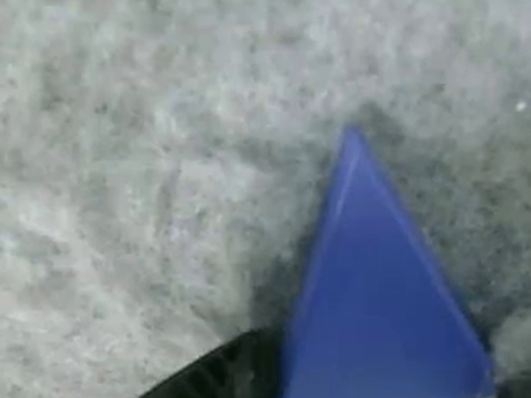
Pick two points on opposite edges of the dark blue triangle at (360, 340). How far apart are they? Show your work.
Actual size ≈ 3.3 cm
Opposite edges: (288, 322), (491, 373)
Apparent size = √((491 − 288)² + (373 − 322)²) = 209 px
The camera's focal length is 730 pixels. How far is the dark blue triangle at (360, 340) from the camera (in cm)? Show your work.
Depth = focal length × actual size / apparent size = 730 × 3.3 / 209 = 11.5 cm
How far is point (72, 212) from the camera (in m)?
0.11
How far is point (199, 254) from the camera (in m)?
0.11
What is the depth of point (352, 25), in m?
0.10
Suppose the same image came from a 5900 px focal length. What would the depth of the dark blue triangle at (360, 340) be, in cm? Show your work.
Depth = focal length × actual size / apparent size = 5900 × 3.3 / 209 = 93.2 cm
